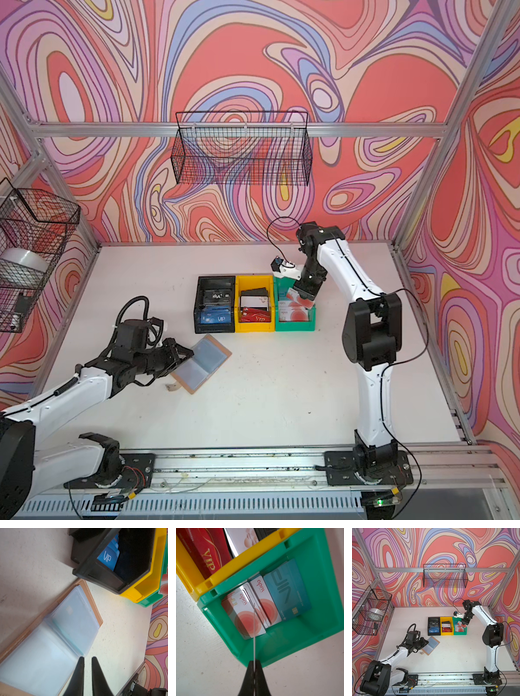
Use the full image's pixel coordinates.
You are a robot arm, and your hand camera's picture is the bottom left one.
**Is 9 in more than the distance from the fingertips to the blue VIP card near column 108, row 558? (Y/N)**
Y

